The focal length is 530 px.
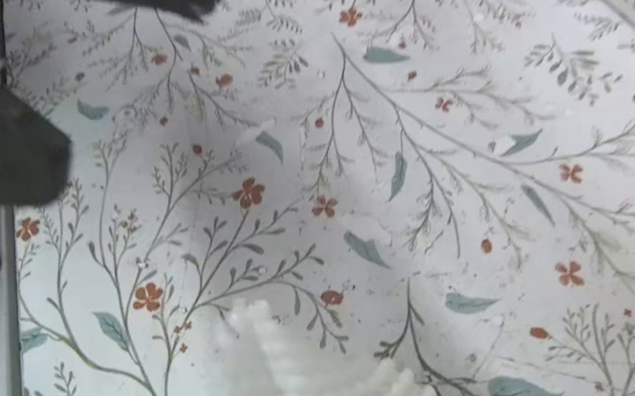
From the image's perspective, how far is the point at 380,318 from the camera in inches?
10.08

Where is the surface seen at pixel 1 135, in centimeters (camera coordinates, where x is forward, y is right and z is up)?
(9.3, -5.3, 0.9)

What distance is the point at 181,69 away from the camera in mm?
388

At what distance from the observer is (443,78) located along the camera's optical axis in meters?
0.350

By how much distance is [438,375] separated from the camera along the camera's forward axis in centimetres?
23.6

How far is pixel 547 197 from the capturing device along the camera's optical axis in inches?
11.24

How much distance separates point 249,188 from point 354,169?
0.207 feet

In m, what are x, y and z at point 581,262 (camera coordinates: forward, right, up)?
(0.260, 0.135, -0.031)

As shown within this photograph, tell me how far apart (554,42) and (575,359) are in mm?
215

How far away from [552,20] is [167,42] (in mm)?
280

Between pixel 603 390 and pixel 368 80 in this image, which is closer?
pixel 603 390

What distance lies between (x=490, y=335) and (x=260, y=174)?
15.8cm

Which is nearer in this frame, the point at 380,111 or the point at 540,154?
the point at 540,154

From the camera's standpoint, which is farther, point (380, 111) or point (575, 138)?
point (380, 111)

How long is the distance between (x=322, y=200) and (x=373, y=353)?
9.1cm

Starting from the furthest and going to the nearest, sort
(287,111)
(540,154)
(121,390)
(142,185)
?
(287,111) > (142,185) > (540,154) > (121,390)

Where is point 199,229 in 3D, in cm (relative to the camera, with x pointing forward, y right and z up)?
(30.2, -6.5, -1.8)

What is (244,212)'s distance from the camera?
0.305m

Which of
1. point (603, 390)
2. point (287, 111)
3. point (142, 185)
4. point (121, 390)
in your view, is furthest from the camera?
point (287, 111)

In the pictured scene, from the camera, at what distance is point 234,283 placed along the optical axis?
0.914 feet

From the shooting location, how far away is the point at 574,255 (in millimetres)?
262

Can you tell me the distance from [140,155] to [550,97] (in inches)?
10.28

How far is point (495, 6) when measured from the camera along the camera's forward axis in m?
0.389
